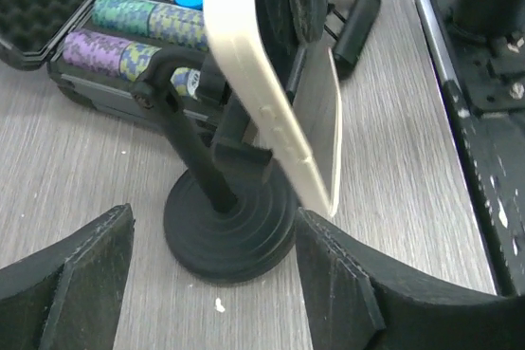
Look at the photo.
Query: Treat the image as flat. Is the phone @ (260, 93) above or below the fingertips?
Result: above
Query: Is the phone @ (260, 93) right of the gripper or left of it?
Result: right
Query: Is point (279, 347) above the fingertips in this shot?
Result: no
